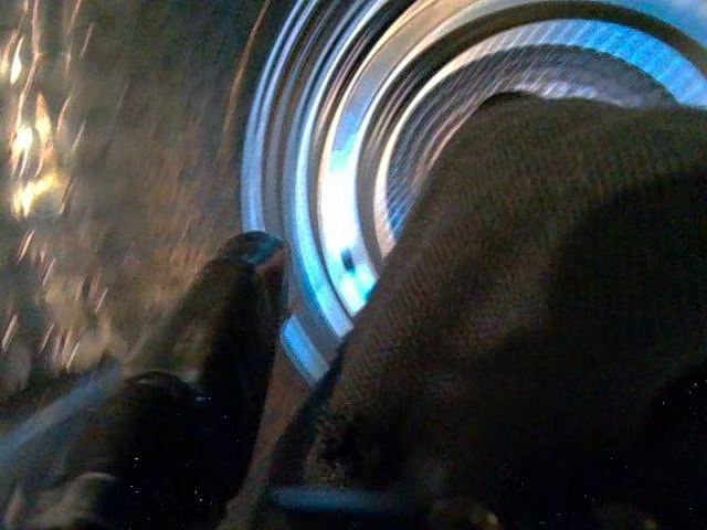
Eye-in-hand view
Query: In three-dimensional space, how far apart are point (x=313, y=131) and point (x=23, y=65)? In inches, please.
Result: approx. 10.0in
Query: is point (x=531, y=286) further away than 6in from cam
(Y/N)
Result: N
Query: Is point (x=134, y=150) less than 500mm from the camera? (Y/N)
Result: Y
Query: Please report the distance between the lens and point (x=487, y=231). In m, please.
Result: approx. 0.065m
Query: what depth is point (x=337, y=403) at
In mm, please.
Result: approx. 70mm
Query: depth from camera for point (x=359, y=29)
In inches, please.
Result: approx. 18.0in
